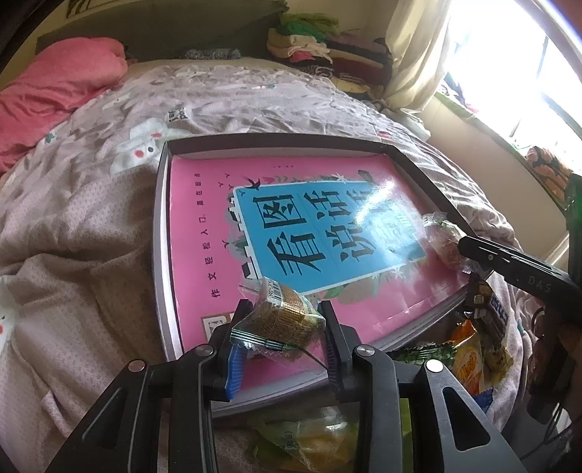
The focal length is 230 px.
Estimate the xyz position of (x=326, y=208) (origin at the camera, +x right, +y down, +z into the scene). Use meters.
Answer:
(0.033, -0.026, 0.213)

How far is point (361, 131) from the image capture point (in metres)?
0.42

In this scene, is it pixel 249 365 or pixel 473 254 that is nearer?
pixel 249 365

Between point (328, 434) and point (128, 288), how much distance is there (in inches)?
5.51

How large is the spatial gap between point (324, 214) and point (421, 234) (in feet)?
0.38

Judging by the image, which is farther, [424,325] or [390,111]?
[390,111]

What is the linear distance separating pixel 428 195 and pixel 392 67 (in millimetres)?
1784

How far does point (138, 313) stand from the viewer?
112mm

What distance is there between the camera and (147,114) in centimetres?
29.5

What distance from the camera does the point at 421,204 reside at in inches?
10.41

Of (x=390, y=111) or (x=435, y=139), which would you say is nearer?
(x=390, y=111)

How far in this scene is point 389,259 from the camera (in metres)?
0.19

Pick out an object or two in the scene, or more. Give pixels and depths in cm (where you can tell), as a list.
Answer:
- pink book (202, 223): 17.1 cm
- shallow box (162, 200)
- brown wrapped cake (282, 314): 9.1 cm

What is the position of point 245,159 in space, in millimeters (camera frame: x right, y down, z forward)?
(-49, -83, 237)

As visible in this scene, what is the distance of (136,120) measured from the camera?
27.2cm

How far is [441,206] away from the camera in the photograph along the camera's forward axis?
0.25m

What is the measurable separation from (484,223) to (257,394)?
0.41 metres

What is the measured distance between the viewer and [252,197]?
0.666 feet
